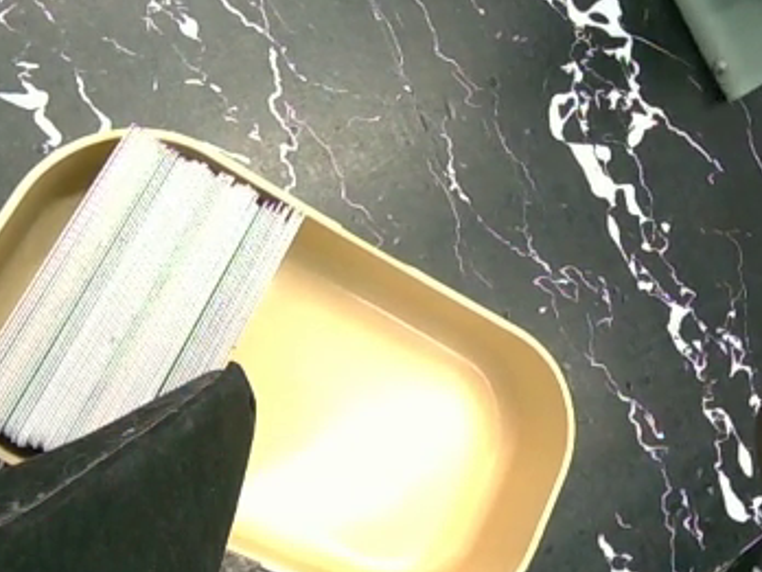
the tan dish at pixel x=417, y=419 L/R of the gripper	left
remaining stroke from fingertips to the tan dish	8 centimeters
